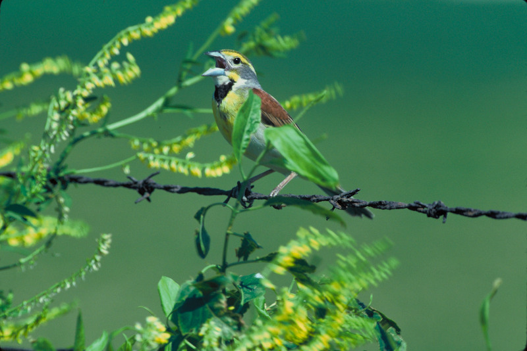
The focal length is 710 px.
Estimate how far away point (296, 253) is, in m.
0.196
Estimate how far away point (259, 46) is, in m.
0.401
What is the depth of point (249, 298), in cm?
21.8
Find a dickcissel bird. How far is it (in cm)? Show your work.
Position in the image: (273, 114)
Edge pixels: (205, 53), (369, 217)
Apparent span = √((369 - 205)² + (217 - 53)²) = 232 px
Real span ≈ 15.7 cm
Depth = focal length · real span / apparent span = 710 · 15.7 / 232 = 48.0 cm
